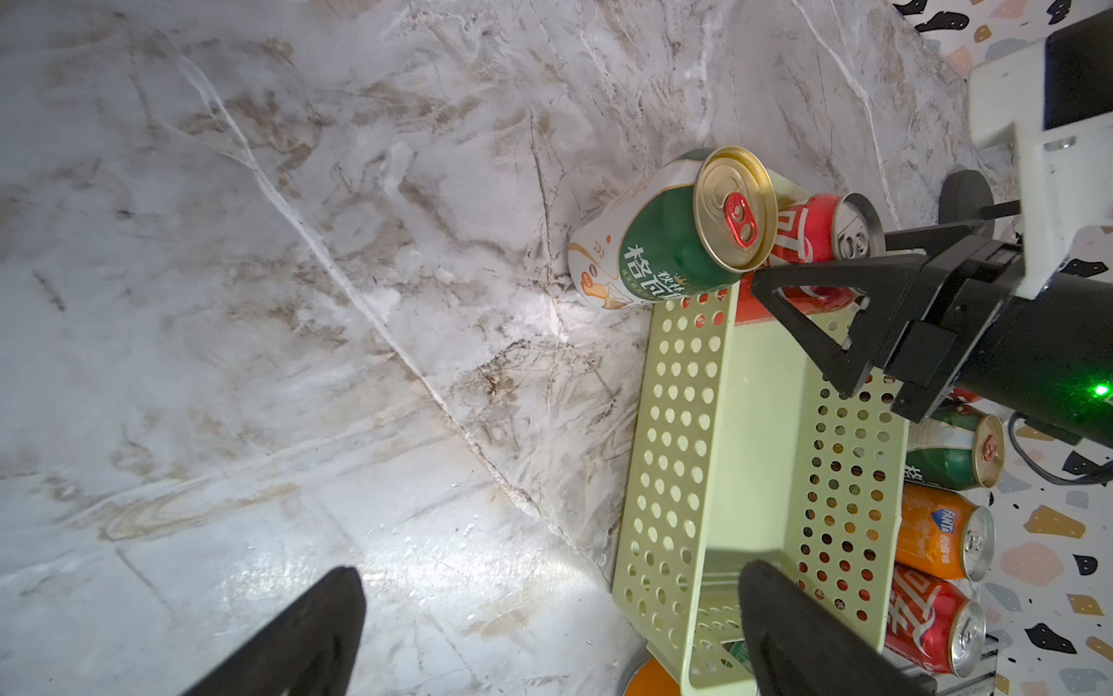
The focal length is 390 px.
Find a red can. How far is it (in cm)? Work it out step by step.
Location: (937, 622)
Opposite edges: (918, 664), (948, 583)
Size in pixels = √((948 - 918)² + (664 - 583)²) = 86 px
True size ≈ 6.1 cm
Distance = focal length · true size / size in pixels = 390 · 6.1 / 86 = 27.7 cm
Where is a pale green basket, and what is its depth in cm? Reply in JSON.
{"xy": [767, 465], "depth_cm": 35.5}
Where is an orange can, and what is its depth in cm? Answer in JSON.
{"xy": [945, 540], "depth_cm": 29.0}
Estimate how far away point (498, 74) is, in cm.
24.6
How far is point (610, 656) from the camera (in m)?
0.29
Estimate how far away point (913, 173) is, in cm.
45.4
